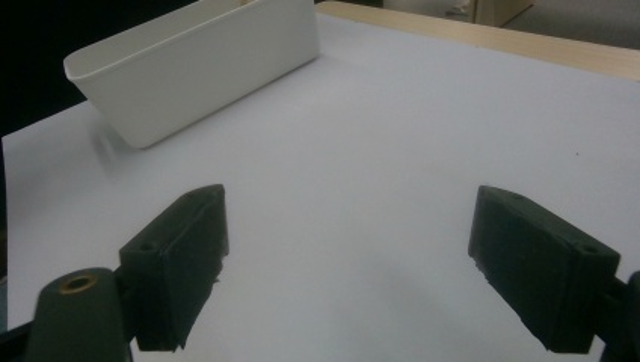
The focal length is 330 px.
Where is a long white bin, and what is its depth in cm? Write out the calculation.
Position in the image: (196, 68)
Opposite edges: (96, 105), (314, 16)
Apparent size = √((314 - 96)² + (105 - 16)²) = 235 px
Real size ≈ 25.9 cm
Depth = focal length × real size / apparent size = 330 × 25.9 / 235 = 36.4 cm
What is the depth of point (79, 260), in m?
0.267
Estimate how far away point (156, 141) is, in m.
0.364
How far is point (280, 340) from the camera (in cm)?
19.1
